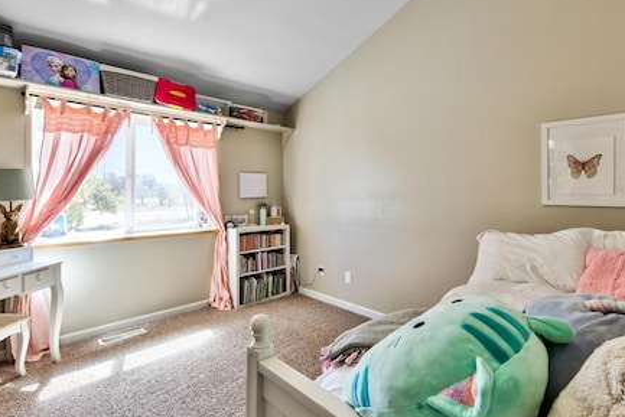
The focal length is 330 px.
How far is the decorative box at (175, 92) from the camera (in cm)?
309.6
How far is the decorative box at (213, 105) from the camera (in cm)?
346.1
